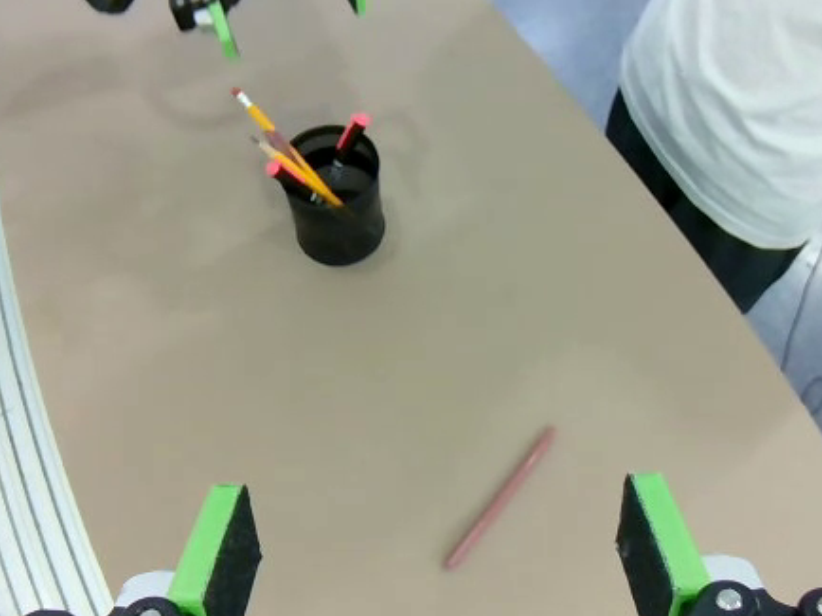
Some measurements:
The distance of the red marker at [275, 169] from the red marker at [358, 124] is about 7.6 cm.
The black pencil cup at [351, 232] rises 9.2 cm from the table.
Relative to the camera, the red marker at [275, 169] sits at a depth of 53.3 cm.
